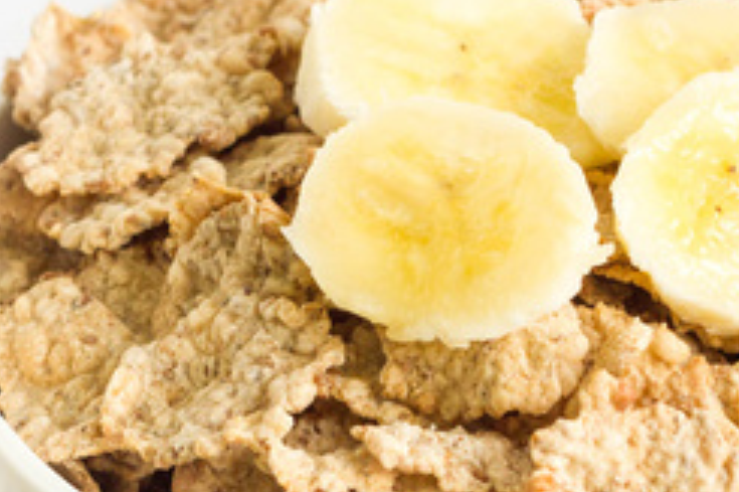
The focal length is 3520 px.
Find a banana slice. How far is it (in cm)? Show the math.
Pixel: (444, 221)
Edge pixels: (297, 206), (595, 236)
Size in pixels = sqrt((595 - 297)^2 + (236 - 206)^2) = 300 px
Physical size ≈ 3.2 cm
Distance = focal length * physical size / size in pixels = 3520 * 3.2 / 300 = 37.5 cm
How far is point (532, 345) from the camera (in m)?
0.372
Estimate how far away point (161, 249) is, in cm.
39.7
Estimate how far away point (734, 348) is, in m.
0.382
